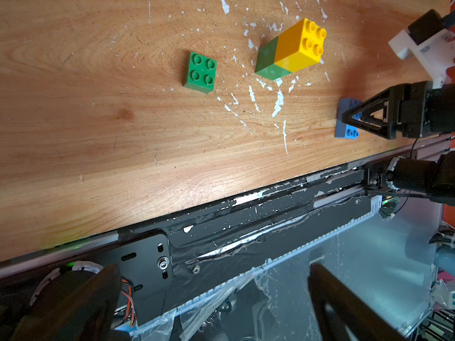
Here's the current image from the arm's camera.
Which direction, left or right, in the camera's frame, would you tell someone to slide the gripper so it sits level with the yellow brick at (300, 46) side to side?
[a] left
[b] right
b
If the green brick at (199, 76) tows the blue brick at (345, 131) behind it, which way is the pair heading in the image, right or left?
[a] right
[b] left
b
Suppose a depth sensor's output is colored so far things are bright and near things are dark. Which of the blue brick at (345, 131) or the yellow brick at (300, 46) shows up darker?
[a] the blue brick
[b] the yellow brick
b
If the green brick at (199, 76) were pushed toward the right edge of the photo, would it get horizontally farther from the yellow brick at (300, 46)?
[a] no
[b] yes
a
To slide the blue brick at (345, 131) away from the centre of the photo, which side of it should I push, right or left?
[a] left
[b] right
a
